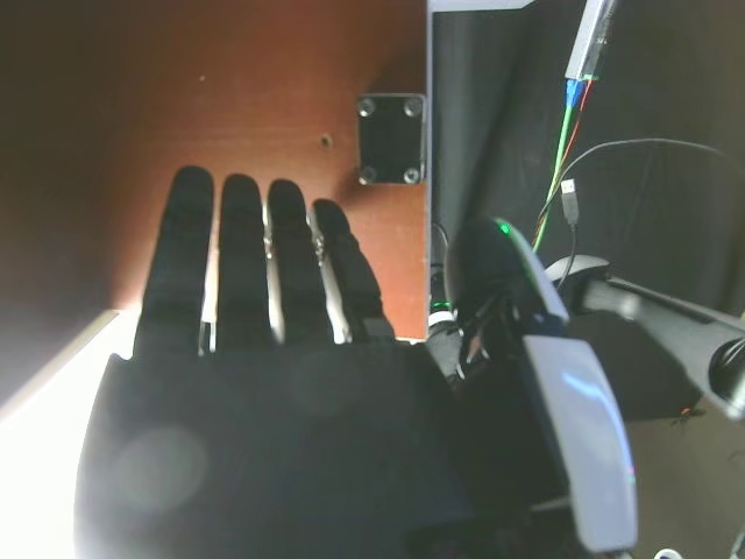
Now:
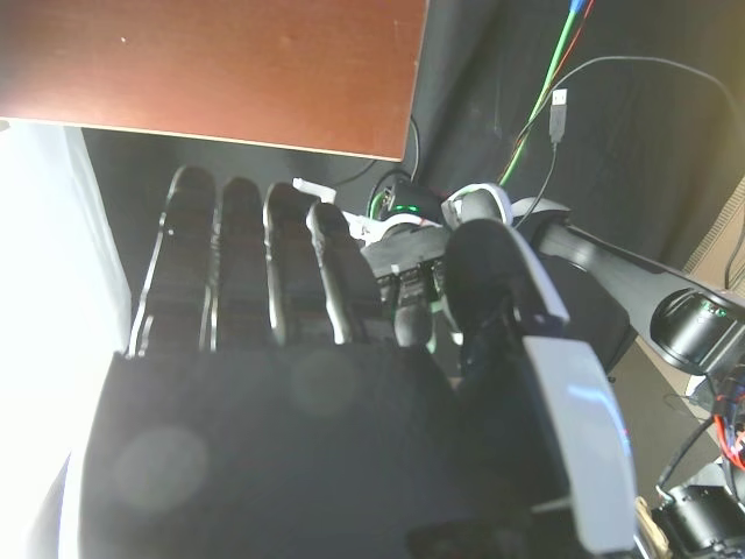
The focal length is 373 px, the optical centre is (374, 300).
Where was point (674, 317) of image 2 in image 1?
[732, 367]
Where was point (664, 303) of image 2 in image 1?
[718, 353]
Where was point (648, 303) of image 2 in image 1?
[703, 354]
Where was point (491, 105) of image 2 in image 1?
[515, 172]
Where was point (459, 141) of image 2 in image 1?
[490, 208]
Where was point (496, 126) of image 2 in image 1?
[524, 188]
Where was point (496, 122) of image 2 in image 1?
[523, 186]
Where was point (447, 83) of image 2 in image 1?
[470, 161]
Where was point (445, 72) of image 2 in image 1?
[466, 153]
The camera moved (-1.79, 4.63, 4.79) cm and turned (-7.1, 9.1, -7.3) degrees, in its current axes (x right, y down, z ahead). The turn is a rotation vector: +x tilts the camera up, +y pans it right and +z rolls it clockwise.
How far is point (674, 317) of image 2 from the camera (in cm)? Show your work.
In image 1: (732, 367)
Lens distortion: too large to triangulate
Depth by eye ≈ 38.2 cm
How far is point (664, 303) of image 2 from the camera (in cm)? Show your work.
In image 1: (718, 353)
Lens distortion: too large to triangulate
Depth by eye ≈ 39.4 cm
